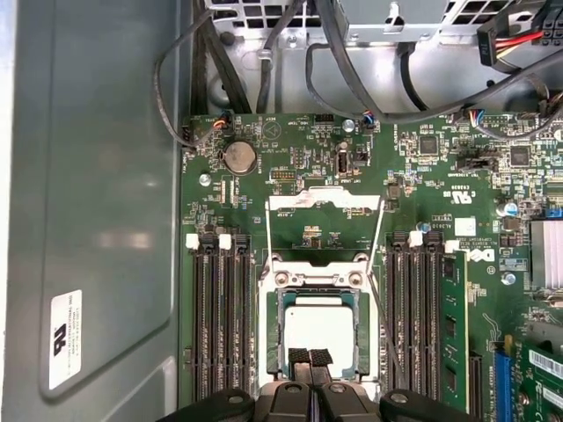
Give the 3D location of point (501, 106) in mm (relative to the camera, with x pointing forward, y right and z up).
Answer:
(238, 152, 75)

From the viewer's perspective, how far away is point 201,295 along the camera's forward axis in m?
0.22

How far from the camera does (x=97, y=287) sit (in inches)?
5.47

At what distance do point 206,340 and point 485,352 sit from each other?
178mm

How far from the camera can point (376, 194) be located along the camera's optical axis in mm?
222

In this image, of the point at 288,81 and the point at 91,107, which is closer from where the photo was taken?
the point at 91,107

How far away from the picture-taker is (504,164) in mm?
222

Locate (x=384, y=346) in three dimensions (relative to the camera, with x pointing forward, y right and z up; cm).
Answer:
(22.0, 6.6, -8.3)

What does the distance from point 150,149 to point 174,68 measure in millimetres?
68

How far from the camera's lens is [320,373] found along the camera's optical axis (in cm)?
12.8

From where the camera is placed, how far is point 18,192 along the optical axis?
0.10 m

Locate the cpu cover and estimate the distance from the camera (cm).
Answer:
(325, 200), 22.6 cm

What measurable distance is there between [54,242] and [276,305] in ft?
0.46

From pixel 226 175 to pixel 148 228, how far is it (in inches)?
2.54

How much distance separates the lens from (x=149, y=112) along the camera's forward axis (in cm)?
18.9

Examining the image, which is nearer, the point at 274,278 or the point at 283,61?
the point at 274,278

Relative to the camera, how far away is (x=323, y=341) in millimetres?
213

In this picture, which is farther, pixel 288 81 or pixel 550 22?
pixel 288 81
